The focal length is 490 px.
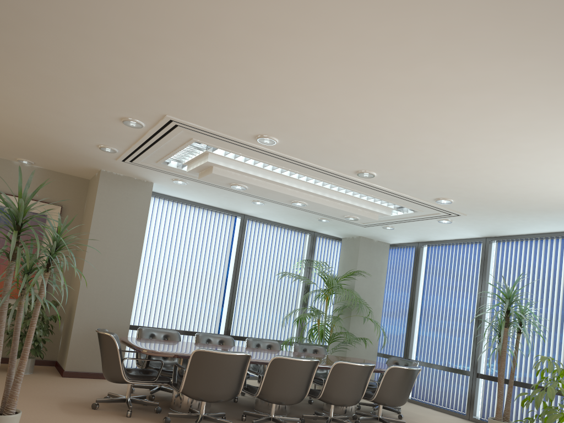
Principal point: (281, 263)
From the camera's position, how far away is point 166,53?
3.50 m

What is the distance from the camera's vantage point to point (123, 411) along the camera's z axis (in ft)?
17.6

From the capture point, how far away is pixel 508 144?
427cm

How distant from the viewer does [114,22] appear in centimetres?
318

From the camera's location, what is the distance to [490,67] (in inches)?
122

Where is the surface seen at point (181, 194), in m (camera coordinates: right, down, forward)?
(-1.69, -1.15, 8.15)

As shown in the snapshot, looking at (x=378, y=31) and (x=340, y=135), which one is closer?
(x=378, y=31)

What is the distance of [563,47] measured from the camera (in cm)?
280

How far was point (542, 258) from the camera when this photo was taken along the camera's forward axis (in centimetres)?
743

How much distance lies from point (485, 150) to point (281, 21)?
2469 mm

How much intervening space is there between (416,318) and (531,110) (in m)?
6.20

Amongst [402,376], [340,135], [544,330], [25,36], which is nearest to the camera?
[25,36]

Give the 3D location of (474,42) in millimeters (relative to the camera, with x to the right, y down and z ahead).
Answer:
(1137, -1303, 2869)

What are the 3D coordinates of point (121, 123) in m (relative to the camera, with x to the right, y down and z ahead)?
(-1.68, -1.46, 5.09)

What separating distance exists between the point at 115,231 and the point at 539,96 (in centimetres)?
582

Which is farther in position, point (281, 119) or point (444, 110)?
point (281, 119)

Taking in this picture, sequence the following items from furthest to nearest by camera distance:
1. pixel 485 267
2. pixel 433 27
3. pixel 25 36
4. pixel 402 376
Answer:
pixel 485 267, pixel 402 376, pixel 25 36, pixel 433 27

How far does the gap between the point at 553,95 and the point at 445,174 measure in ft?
6.49

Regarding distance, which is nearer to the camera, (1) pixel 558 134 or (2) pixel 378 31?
(2) pixel 378 31

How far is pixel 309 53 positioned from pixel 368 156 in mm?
1980

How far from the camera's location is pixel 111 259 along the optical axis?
7220 mm

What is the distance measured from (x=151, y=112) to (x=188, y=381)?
8.79ft

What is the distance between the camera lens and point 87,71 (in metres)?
3.96
